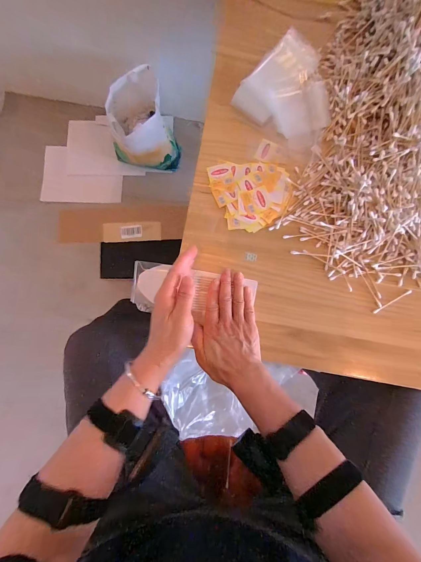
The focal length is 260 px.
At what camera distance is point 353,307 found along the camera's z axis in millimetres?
423

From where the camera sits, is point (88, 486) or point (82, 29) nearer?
point (88, 486)

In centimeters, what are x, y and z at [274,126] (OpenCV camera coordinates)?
(11.1, -26.8, 44.6)

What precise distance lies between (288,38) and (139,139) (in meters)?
0.580

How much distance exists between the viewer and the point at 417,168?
0.410 metres

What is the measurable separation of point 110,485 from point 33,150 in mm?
1928

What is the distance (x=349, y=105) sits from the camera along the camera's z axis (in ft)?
1.393

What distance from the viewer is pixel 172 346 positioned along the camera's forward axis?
1.024 feet

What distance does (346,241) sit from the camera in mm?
423

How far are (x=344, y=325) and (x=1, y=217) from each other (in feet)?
6.672

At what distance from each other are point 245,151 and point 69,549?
55.5 cm

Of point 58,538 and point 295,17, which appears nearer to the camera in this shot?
point 58,538

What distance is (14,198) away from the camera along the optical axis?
1.633 meters

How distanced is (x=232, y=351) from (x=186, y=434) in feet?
1.658

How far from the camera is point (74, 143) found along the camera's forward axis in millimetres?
1229

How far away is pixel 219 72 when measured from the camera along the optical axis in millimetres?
458

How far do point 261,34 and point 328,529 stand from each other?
741 mm

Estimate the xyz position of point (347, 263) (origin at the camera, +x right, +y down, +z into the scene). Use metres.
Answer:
(0.229, -0.030, 0.429)

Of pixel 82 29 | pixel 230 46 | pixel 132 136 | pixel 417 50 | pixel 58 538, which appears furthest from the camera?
pixel 82 29

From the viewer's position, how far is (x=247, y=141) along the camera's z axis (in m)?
0.455

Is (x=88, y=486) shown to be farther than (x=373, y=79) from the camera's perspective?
No

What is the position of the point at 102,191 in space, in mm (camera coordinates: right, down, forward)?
(-476, -396, 1132)

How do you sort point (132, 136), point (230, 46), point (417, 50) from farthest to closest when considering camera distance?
1. point (132, 136)
2. point (230, 46)
3. point (417, 50)
